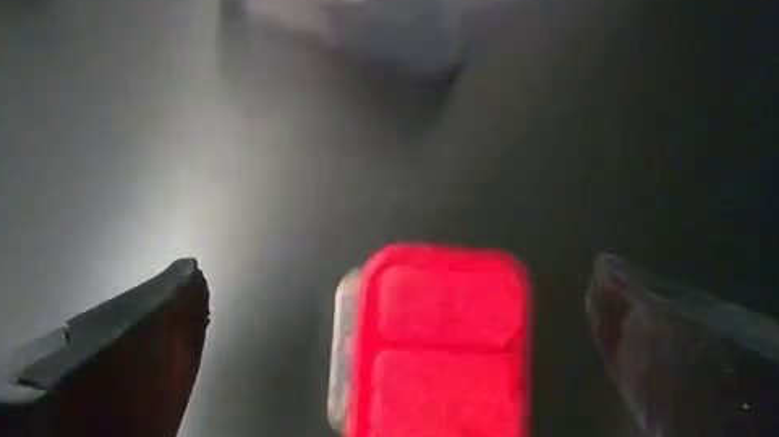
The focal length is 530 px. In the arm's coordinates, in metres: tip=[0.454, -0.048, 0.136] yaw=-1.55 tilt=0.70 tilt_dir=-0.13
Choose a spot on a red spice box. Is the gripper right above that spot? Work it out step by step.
Red spice box: at (441, 360)
Where the gripper would land: (363, 314)
Error right in the image ≈ 0.022 m
Error up in the image ≈ -0.013 m
Image right, in the arm's axes = (cos(yaw), sin(yaw)) = (cos(-1.55), sin(-1.55)) = (0.021, -1.000)
Image up, in the arm's axes = (-sin(yaw), cos(yaw)) = (1.000, 0.021)
Move = error right × image right + error up × image up = 0.022 × (0.021, -1.000) + (-0.013) × (1.000, 0.021) = (-0.013, -0.022) m
New position = tip + move = (0.454, -0.048) + (-0.013, -0.022) = (0.441, -0.070) m
Length of the move = √((-0.013)² + (-0.022)²) = 0.026 m
Lined up (within 0.02 m)? 0.026 ≥ 0.02, so no
